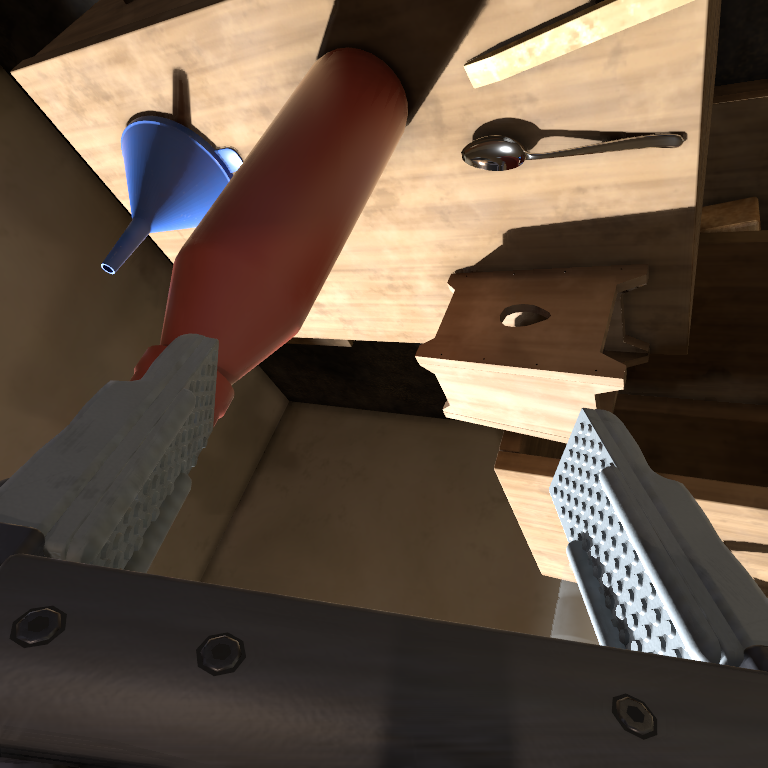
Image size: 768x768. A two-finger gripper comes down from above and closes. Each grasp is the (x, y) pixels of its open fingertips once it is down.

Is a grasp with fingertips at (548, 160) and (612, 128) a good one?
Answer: No

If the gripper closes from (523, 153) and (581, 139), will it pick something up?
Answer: No

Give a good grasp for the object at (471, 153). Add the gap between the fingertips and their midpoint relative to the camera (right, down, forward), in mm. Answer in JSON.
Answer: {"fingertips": [[547, 127], [547, 164]], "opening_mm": 27, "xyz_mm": [110, -159, 382]}

